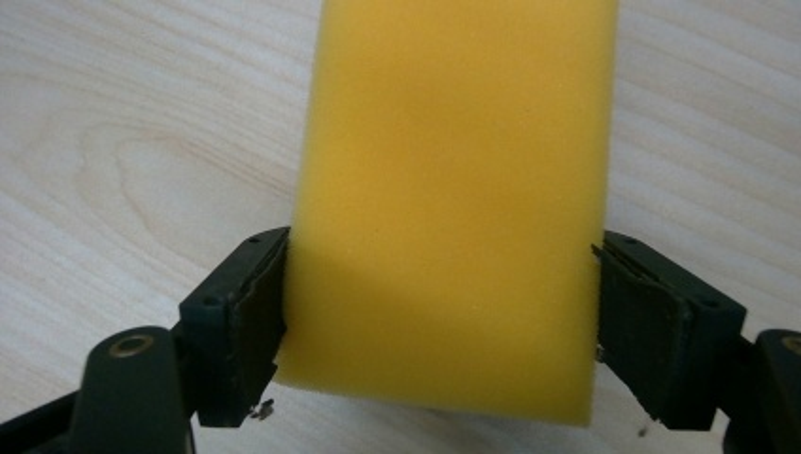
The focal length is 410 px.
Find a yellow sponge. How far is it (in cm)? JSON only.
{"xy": [441, 307], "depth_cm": 8.6}
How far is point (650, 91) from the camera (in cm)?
12.6
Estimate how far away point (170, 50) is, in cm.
13.3
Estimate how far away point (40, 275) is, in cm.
12.6
